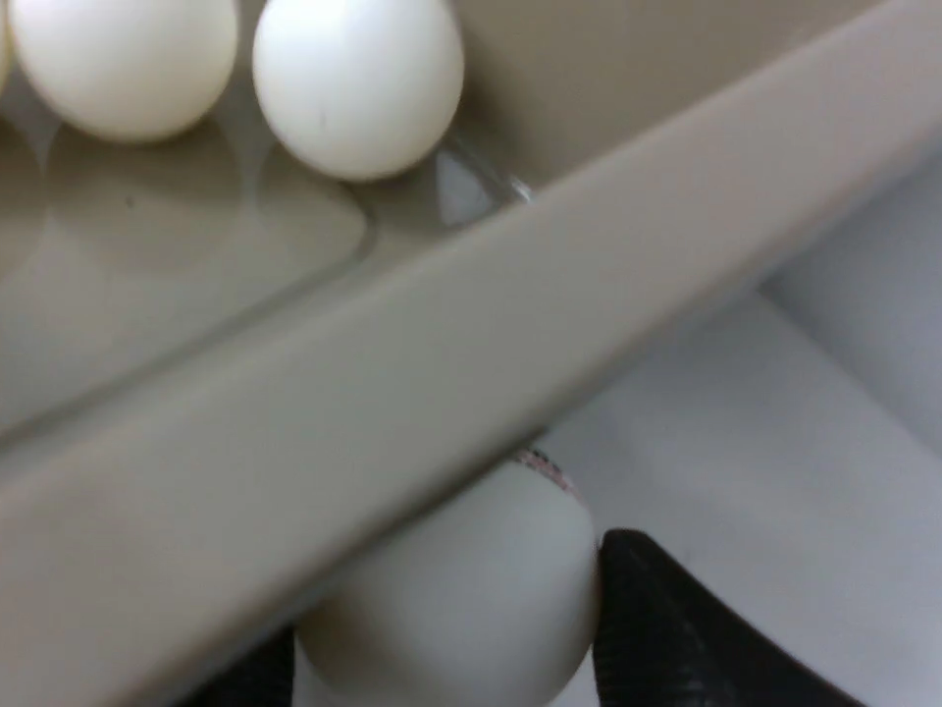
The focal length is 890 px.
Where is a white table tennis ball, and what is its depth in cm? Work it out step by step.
Pixel: (357, 57)
Endpoints: (257, 90), (461, 90)
Size in the image = 461 - 257 = 204 px
Real size ≈ 3.8 cm
Depth = focal length · real size / size in the image = 890 · 3.8 / 204 = 16.6 cm
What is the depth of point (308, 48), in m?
0.155
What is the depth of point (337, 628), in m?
0.095
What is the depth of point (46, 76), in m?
0.155
